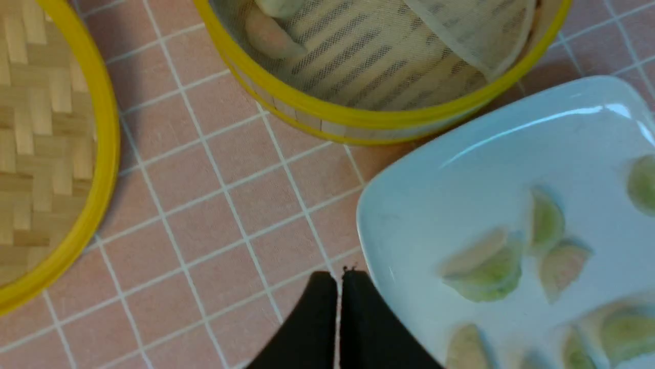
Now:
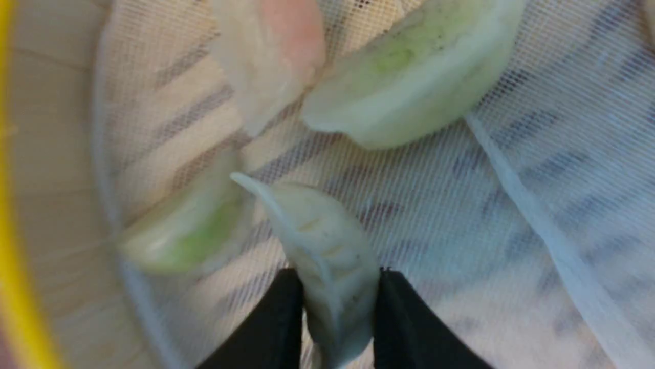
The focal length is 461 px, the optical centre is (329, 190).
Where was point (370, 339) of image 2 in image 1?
on the gripper
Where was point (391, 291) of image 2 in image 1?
on the gripper
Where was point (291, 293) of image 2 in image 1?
on the gripper
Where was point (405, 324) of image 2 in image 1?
on the gripper
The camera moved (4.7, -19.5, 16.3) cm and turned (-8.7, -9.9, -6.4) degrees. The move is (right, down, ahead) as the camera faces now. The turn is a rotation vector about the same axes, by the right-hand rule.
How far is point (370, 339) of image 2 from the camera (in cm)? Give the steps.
In image 1: it moves with the camera, so can't triangulate
Estimated depth: about 10.9 cm
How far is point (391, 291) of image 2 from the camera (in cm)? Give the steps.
In image 1: it moves with the camera, so can't triangulate
Estimated depth: about 10.1 cm
